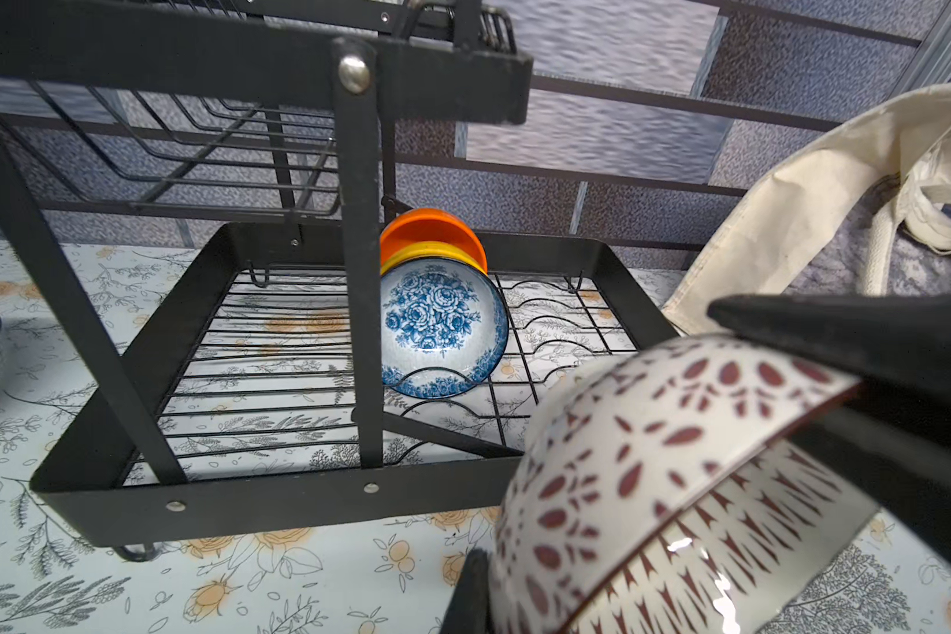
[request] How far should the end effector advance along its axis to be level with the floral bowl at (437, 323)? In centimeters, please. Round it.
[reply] 23 cm
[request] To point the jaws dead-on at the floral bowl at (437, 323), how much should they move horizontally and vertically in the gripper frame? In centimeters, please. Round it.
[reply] 5 cm left, 4 cm down
